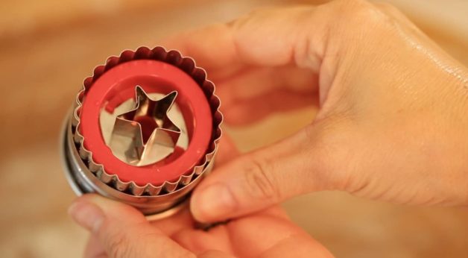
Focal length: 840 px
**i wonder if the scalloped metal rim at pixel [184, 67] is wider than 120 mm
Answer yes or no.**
no

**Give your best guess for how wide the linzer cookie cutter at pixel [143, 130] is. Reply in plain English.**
Best guess: 51 mm.

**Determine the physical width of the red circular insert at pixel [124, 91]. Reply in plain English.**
45 mm, roughly.

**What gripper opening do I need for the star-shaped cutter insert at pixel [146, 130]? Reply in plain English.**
It's about 29 mm across.

